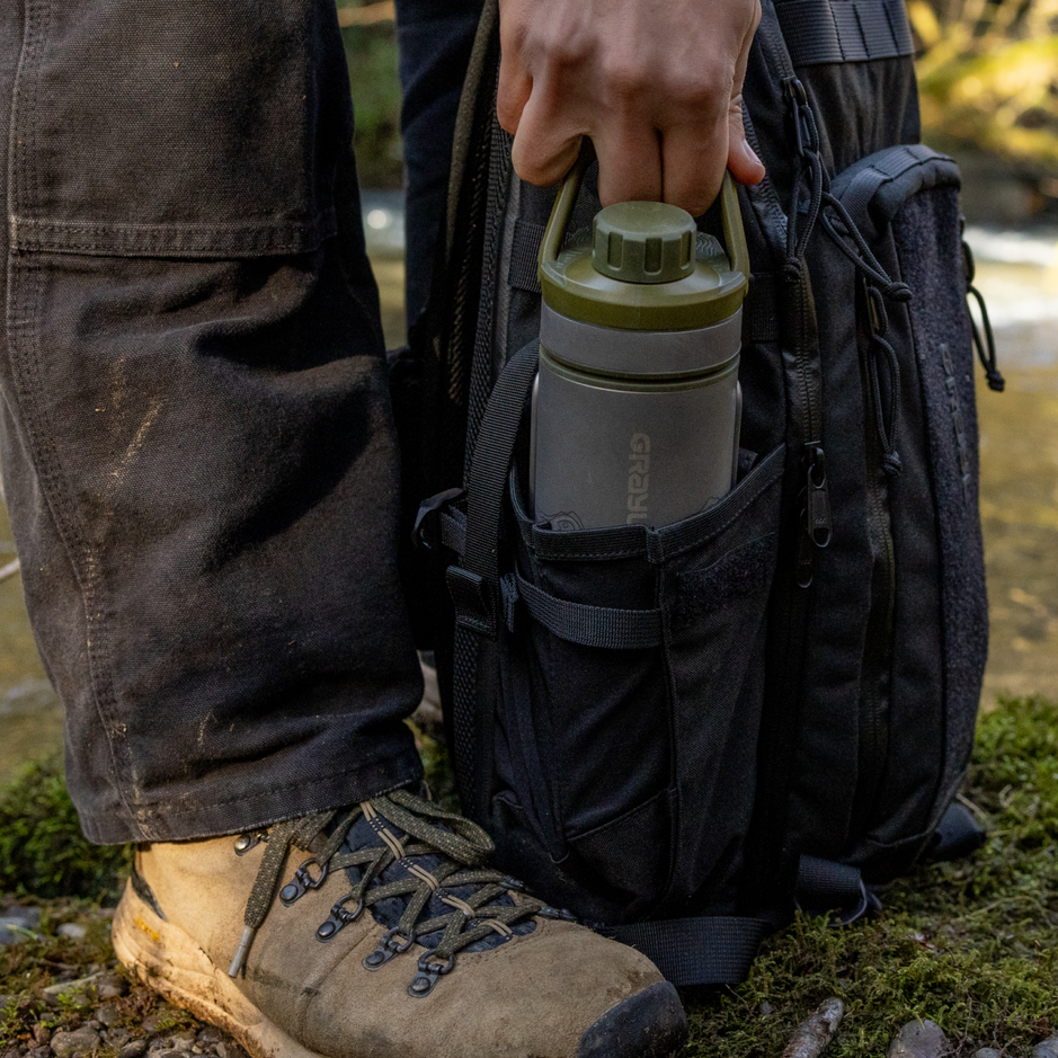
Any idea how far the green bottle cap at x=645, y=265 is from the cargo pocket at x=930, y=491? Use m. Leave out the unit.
0.250
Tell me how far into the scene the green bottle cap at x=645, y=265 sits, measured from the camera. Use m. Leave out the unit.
0.796
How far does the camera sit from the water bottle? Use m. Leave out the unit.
0.810
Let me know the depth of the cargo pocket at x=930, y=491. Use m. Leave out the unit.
0.970
